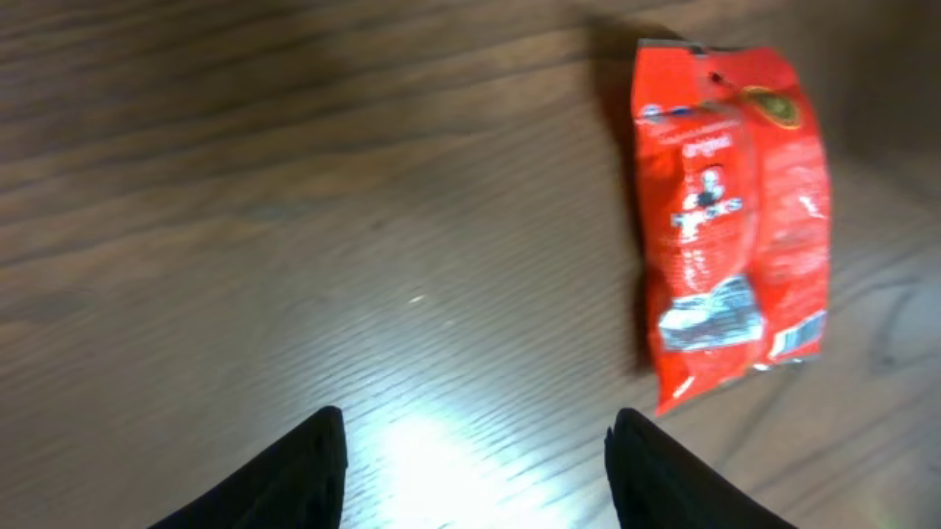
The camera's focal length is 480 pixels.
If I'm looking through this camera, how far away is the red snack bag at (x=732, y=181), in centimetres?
approx. 19 centimetres

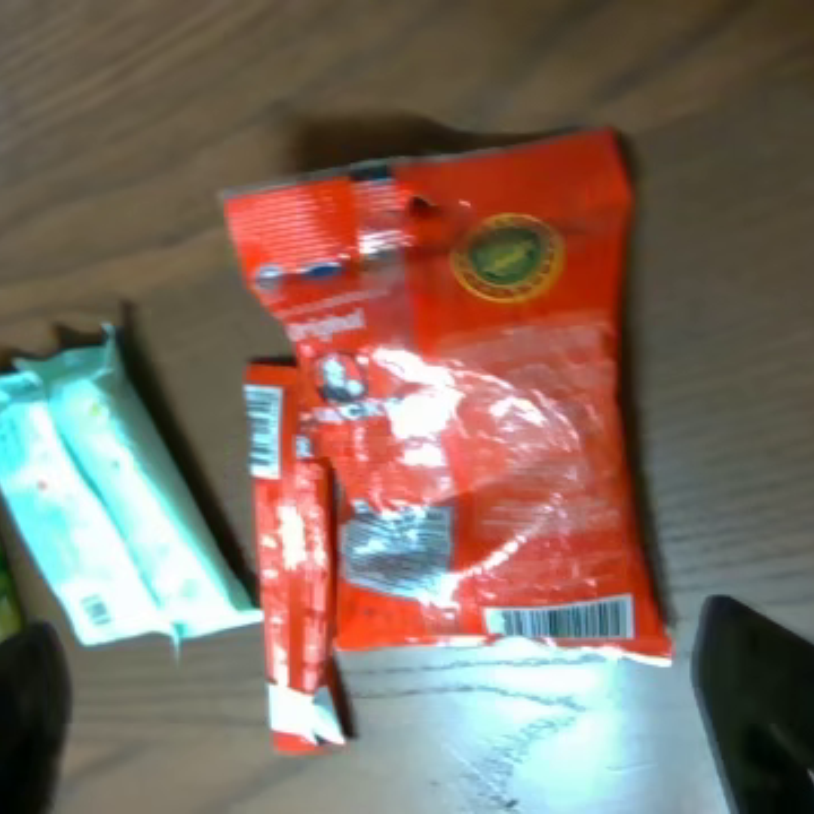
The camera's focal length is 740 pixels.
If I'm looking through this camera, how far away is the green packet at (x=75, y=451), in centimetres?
approx. 27 centimetres

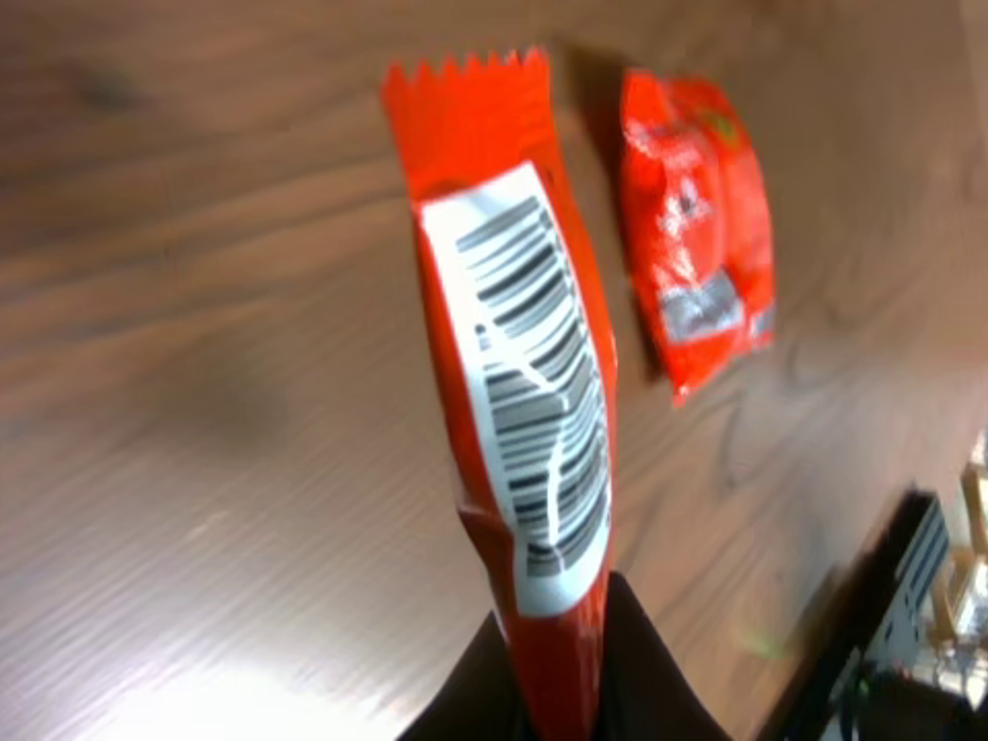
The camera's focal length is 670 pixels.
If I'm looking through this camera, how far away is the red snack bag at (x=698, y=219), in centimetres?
approx. 33 centimetres

